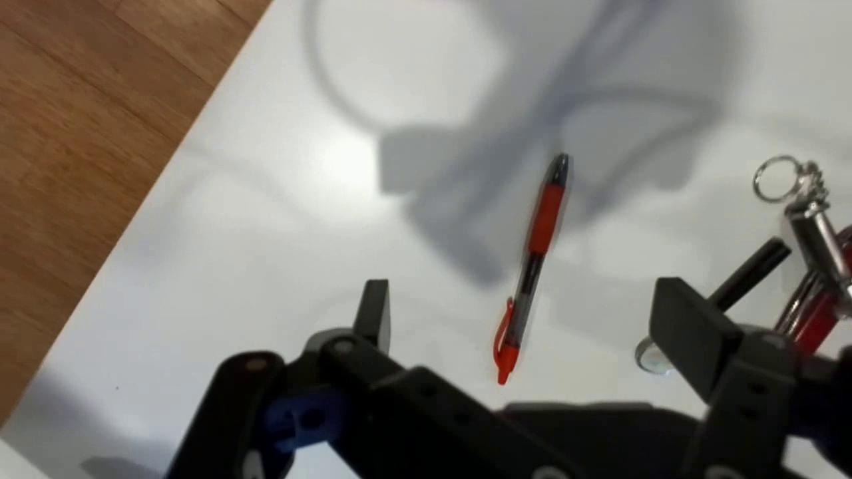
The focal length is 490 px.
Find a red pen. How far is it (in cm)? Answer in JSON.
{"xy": [532, 269], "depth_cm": 30.1}
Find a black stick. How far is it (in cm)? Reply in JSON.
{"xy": [753, 269], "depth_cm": 30.3}
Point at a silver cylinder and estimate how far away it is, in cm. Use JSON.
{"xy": [815, 235], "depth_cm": 29.1}
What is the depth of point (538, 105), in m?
0.273
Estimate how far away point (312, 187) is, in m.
0.283
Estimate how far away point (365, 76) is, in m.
0.264
